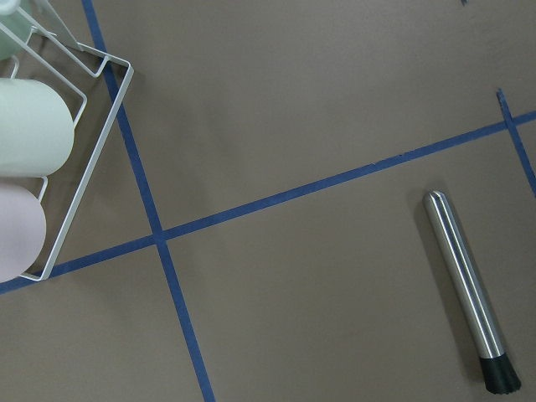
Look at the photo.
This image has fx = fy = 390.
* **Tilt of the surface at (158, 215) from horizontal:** 0 deg
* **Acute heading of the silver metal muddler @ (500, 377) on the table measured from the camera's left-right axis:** 73 deg
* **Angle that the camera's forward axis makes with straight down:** 8 deg
